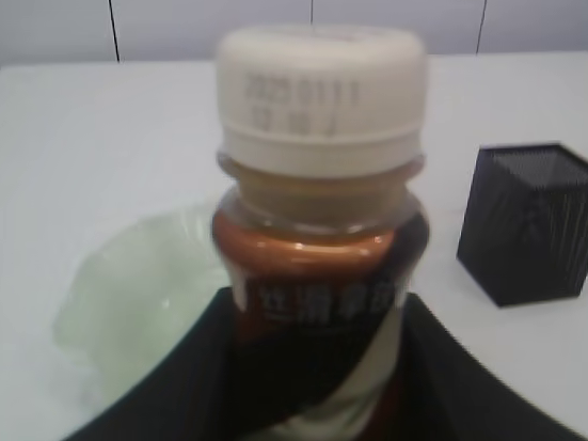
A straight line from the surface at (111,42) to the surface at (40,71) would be 6.0 inches long.
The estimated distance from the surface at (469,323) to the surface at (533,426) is 13.4 inches.
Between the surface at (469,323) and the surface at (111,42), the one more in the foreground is the surface at (469,323).
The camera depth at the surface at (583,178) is 15.5 inches.
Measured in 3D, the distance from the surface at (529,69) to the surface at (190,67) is 25.6 inches.
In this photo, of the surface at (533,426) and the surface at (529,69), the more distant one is the surface at (529,69).
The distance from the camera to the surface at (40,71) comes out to 36.3 inches.
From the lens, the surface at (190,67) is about 37.8 inches away.
